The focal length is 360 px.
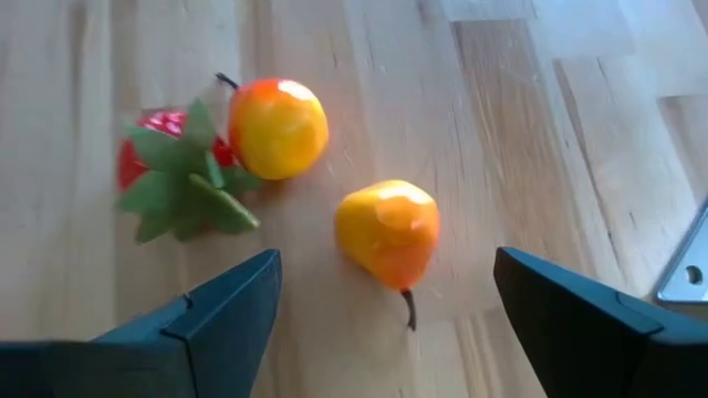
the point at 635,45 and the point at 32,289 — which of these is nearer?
the point at 32,289

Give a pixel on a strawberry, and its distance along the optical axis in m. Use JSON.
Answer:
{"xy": [166, 171], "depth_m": 0.097}

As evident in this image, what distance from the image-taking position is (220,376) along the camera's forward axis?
6.8cm

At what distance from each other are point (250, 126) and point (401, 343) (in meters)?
0.083

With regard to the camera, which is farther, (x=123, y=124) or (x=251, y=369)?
(x=123, y=124)

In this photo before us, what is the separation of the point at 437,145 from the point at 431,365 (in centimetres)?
7.8

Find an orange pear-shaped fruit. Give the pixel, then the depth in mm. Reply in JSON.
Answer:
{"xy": [386, 231], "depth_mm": 99}

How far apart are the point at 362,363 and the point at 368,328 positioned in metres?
0.011

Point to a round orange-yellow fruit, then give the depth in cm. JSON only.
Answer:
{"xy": [277, 126], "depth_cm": 10.4}

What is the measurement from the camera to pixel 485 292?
0.412 ft

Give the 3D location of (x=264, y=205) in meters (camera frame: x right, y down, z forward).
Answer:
(-0.033, 0.002, 0.121)

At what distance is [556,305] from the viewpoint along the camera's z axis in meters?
0.079

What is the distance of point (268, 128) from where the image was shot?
0.340 feet

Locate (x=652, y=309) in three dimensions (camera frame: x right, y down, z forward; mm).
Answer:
(55, 21, 68)

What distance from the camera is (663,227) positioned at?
144mm

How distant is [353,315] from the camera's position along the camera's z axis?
11.7 centimetres

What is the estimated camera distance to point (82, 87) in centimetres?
12.2

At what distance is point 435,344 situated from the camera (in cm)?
11.9

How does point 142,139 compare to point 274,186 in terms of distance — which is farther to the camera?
point 274,186

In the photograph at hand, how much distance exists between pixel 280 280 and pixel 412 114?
3.08 inches
